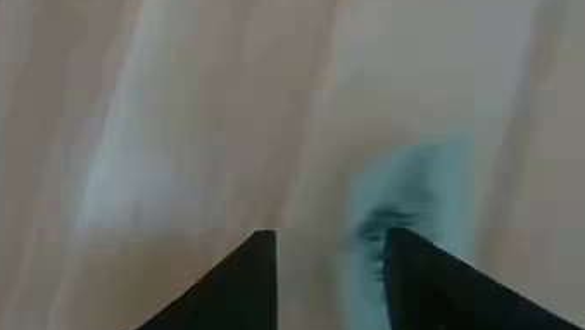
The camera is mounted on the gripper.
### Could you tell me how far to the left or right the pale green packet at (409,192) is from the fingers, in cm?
1.7cm right

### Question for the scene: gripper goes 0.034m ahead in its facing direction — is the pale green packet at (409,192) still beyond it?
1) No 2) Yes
1

